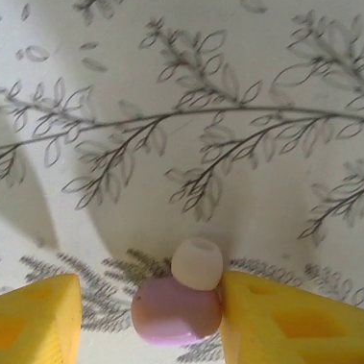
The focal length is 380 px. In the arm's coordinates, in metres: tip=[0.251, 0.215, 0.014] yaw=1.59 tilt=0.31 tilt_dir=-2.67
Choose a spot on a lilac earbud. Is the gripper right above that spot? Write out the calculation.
Lilac earbud: at (173, 312)
Where the gripper would land: (149, 291)
Error right in the picture ~ 0.006 m
Error up in the picture ~ -0.003 m
Picture right, in the arm's axes = (cos(yaw), sin(yaw)) = (cos(1.59), sin(1.59)) = (-0.019, 1.000)
Picture up, in the arm's axes = (-sin(yaw), cos(yaw)) = (-1.000, -0.019)
Move = error right * picture right + error up * picture up = 0.006 * (-0.019, 1.000) + (-0.003) * (-1.000, -0.019) = (0.003, 0.006) m
Target = tip + move = (0.251, 0.215) + (0.003, 0.006) = (0.254, 0.221) m
Distance to move = sqrt(0.003**2 + 0.006**2) = 0.007 m
Lined up (within 0.02 m)? 0.007 < 0.02, so yes
